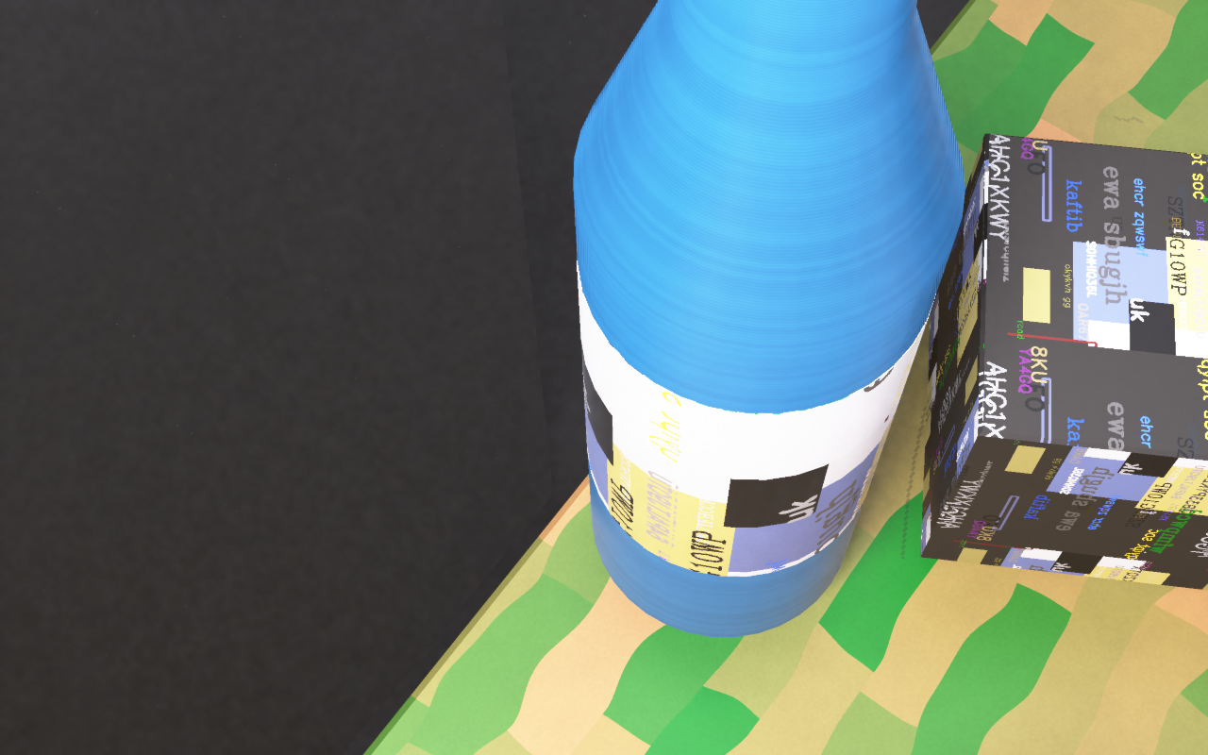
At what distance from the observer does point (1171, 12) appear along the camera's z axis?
429 millimetres

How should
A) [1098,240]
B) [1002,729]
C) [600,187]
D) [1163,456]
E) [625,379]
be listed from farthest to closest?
1. [1002,729]
2. [1098,240]
3. [1163,456]
4. [625,379]
5. [600,187]

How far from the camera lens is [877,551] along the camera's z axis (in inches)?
14.16

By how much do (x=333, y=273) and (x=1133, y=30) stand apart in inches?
16.26

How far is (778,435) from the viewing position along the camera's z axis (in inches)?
10.07

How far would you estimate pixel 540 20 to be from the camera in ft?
4.813

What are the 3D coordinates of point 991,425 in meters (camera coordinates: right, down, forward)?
(0.074, 0.009, 0.300)

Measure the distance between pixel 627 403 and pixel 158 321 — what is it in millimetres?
411

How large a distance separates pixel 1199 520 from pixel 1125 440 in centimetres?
3.7

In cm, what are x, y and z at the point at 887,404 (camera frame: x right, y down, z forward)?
(4.8, 0.5, 26.9)

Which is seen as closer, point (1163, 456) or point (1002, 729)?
point (1163, 456)

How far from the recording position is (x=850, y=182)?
21.0 cm

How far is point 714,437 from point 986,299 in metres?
0.083

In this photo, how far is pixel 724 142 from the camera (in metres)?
0.206

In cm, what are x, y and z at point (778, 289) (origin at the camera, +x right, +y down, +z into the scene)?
(2.4, -1.2, 22.1)

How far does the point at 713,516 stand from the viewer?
288mm

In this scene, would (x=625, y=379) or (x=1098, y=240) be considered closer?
(x=625, y=379)

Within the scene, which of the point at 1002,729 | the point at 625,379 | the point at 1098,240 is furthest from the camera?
the point at 1002,729

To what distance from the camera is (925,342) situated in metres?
0.384

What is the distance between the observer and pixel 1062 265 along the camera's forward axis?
12.42 inches

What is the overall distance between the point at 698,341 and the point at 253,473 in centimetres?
58.2
